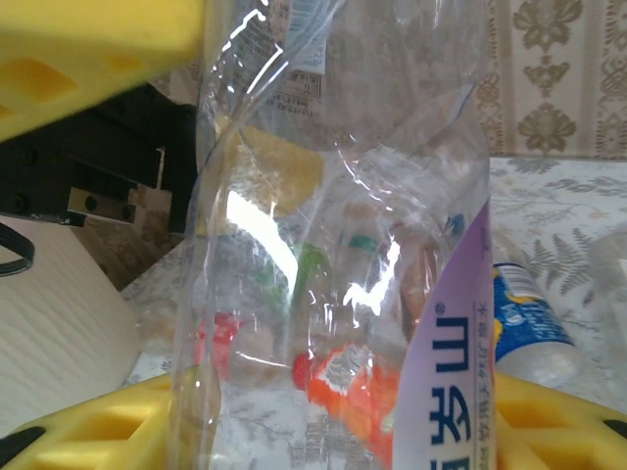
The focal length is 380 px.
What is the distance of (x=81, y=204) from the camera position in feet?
0.48

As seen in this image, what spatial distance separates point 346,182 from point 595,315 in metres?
0.33

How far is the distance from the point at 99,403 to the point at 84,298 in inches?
14.93

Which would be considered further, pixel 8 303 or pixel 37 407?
pixel 37 407

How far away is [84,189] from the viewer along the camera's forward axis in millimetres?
149

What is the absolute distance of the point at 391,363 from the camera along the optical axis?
0.178 feet

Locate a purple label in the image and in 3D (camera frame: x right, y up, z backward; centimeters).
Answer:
(455, 392), at (1.9, -2.2, -5.2)

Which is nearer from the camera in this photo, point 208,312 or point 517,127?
point 208,312

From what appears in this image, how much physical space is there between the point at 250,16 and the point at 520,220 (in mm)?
417

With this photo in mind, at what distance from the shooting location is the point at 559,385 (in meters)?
0.22

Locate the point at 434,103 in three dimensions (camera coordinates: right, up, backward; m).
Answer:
(0.020, 0.023, -0.066)

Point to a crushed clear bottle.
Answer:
(333,196)

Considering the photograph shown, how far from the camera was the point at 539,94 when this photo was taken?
474 mm

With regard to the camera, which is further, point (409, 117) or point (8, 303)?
point (8, 303)

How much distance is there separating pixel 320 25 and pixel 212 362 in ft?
0.19

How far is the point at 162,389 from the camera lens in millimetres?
72

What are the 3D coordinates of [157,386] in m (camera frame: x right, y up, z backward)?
(-0.031, -0.029, -0.073)

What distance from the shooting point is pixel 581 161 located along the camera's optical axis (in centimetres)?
45.7

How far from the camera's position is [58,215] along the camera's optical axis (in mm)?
128
